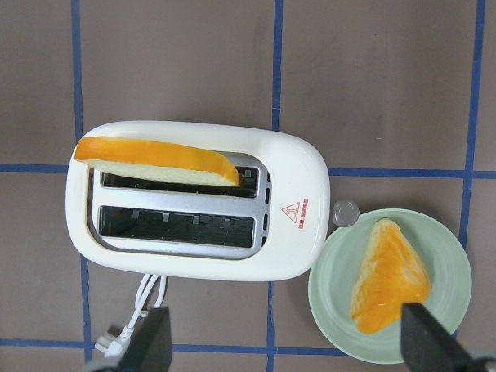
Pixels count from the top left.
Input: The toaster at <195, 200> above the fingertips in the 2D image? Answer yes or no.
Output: Yes
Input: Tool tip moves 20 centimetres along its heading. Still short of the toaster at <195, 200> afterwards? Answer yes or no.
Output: No
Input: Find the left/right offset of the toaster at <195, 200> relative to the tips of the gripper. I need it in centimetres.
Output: 6.2 centimetres left
